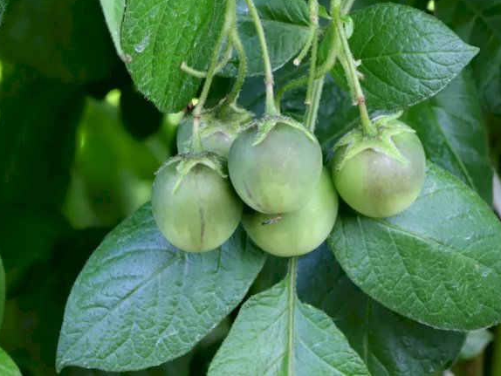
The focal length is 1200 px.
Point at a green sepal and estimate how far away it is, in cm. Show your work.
Pixel: (375, 140)
Endpoints: (334, 150), (410, 127)
Span in pixels = √((410 - 334)² + (150 - 127)²) = 79 px
True span ≈ 1.8 cm
Distance = focal length × true span / span in pixels = 1200 × 1.8 / 79 = 27.3 cm
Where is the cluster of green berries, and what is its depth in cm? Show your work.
Pixel: (280, 181)
Endpoints: (152, 194), (424, 165)
Span in pixels = √((424 - 152)² + (194 - 165)²) = 274 px
True span ≈ 6.3 cm
Distance = focal length × true span / span in pixels = 1200 × 6.3 / 274 = 27.6 cm
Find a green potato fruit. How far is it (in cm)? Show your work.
Pixel: (380, 171)
Endpoints: (344, 200), (419, 140)
Span in pixels = √((419 - 344)² + (200 - 140)²) = 96 px
True span ≈ 2.2 cm
Distance = focal length × true span / span in pixels = 1200 × 2.2 / 96 = 27.5 cm
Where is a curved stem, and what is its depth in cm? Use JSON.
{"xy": [340, 30], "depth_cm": 27.6}
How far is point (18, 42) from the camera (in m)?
0.377
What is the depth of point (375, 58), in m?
0.295
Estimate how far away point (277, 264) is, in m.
0.332
